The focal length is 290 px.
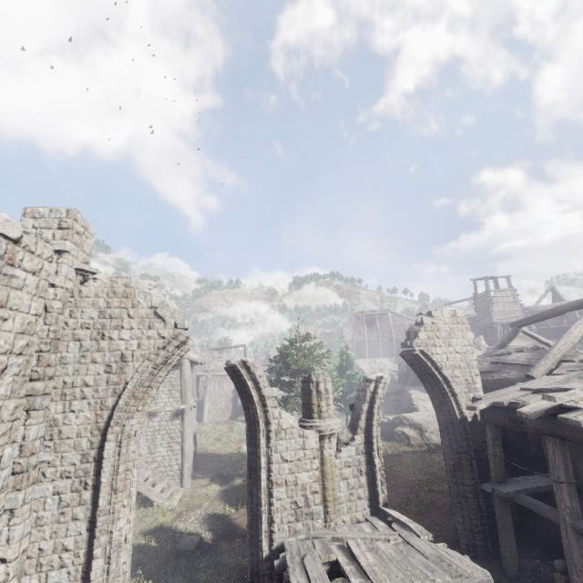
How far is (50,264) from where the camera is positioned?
7668 mm

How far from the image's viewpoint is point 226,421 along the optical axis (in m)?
33.6

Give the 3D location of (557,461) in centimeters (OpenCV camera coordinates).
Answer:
(683, 437, 750)

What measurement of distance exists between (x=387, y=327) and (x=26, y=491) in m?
54.1

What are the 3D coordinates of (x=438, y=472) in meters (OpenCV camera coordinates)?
(8.35, 10.26, 16.55)

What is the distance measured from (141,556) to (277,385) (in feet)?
31.1

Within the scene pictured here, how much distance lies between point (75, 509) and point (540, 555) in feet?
46.1

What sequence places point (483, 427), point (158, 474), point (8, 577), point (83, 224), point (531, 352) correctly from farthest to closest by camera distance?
1. point (158, 474)
2. point (531, 352)
3. point (483, 427)
4. point (83, 224)
5. point (8, 577)

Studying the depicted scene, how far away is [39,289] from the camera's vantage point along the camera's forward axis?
728cm

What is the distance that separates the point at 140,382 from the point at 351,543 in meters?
6.17

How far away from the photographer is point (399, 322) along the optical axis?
54438mm

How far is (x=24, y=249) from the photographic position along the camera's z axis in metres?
6.75

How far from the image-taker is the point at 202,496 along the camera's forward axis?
619 inches

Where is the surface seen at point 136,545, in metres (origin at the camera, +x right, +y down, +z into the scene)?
(-6.36, 10.39, 11.94)

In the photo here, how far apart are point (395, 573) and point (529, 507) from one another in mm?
6144

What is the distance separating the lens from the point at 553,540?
32.1 ft

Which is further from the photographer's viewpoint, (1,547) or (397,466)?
(397,466)

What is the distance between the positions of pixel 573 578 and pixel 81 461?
12.2 meters

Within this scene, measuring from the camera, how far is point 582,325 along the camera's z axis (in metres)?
11.5

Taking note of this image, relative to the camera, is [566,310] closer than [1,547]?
No

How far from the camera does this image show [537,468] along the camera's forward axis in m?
10.4

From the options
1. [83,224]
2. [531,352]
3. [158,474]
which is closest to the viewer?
[83,224]

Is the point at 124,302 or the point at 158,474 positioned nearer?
the point at 124,302
